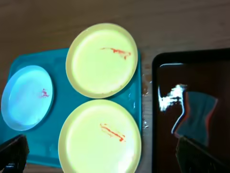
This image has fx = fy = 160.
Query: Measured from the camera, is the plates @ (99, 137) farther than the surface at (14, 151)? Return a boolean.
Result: true
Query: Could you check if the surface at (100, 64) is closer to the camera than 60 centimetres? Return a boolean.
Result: true
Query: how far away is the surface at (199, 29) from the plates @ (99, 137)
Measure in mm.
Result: Close to 325 millimetres.
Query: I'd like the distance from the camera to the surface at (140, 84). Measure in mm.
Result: Roughly 348 millimetres.
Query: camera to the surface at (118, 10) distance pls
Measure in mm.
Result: Around 435 millimetres.
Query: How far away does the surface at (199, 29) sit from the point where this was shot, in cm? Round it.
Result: Roughly 36 centimetres.
